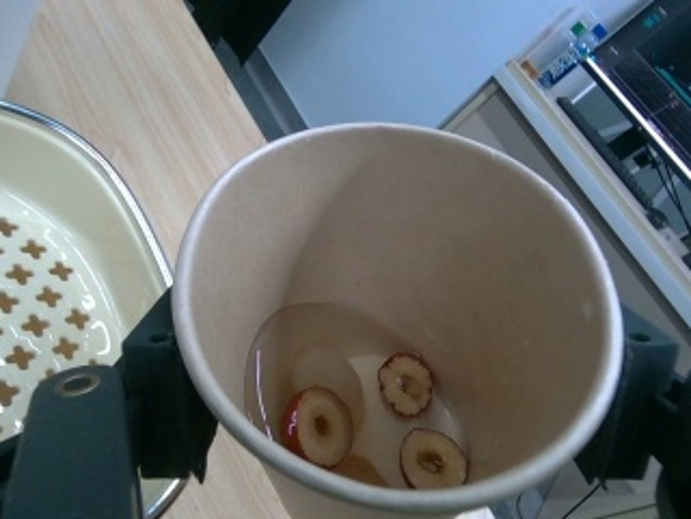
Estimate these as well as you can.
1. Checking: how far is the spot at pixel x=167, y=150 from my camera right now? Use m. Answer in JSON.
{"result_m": 0.382}
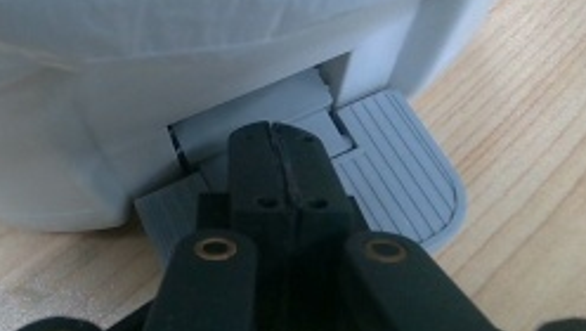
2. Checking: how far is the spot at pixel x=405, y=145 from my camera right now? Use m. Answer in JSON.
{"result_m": 0.108}
